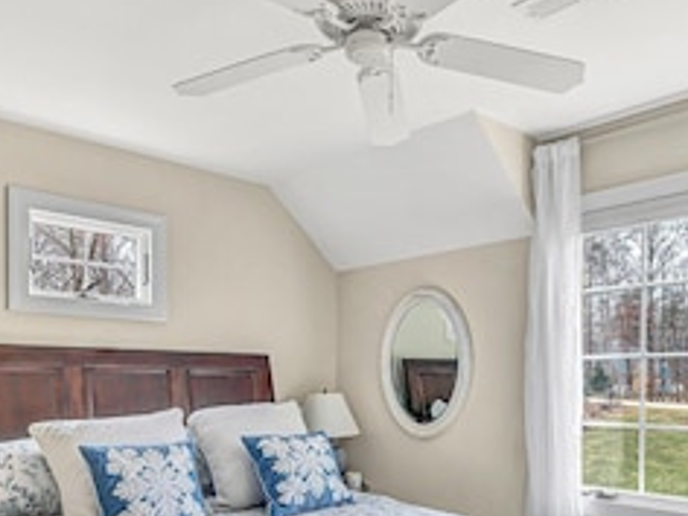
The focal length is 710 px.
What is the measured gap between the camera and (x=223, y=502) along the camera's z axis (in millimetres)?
3182

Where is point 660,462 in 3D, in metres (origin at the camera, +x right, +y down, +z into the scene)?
(1.43, 0.92, 2.93)

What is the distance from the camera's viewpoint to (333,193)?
4281mm

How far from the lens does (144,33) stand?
2.74m

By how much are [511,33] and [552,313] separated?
1281 mm

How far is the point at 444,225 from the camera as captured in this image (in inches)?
154

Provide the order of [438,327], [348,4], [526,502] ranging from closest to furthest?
1. [348,4]
2. [526,502]
3. [438,327]

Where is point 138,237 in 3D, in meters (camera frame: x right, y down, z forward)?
(-1.05, -0.05, 3.99)

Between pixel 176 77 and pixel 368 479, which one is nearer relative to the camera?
pixel 176 77

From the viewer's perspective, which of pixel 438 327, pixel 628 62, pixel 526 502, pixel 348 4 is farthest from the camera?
pixel 438 327

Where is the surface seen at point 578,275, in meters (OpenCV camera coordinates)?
(1.12, 0.10, 3.28)

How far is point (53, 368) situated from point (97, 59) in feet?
4.78

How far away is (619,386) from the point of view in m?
3.15

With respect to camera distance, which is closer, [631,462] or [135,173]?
[631,462]

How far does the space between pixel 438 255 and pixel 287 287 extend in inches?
40.7

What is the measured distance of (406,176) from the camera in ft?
12.6

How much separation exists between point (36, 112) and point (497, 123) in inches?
81.9

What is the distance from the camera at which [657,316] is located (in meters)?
3.08

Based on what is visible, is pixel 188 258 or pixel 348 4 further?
pixel 188 258

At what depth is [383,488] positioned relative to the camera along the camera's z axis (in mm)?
4155

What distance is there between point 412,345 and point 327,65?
178 cm

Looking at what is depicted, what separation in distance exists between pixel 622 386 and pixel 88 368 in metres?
2.59

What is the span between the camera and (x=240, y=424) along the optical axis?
11.2ft
